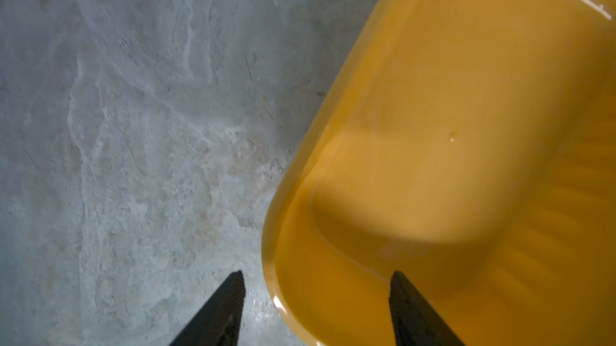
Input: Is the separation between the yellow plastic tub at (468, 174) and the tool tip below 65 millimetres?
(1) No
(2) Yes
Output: 1
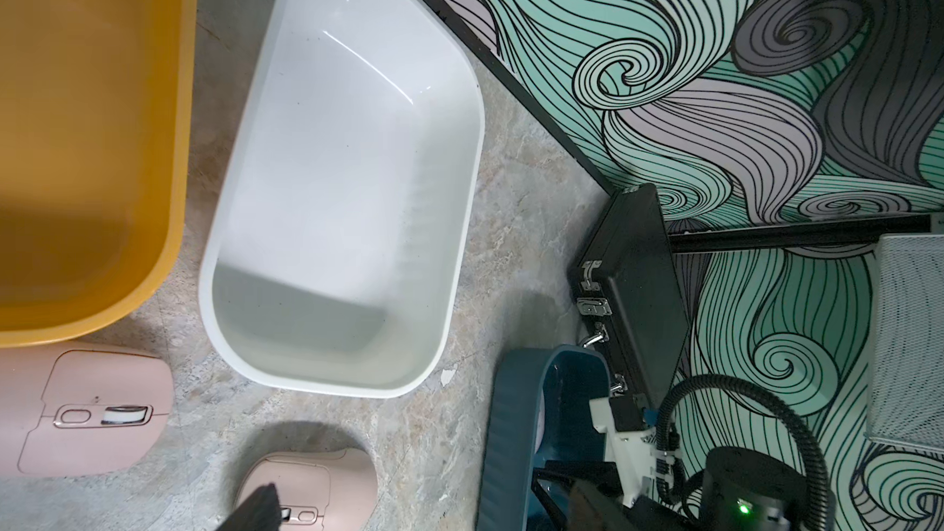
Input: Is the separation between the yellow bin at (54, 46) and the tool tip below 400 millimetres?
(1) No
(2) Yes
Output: 2
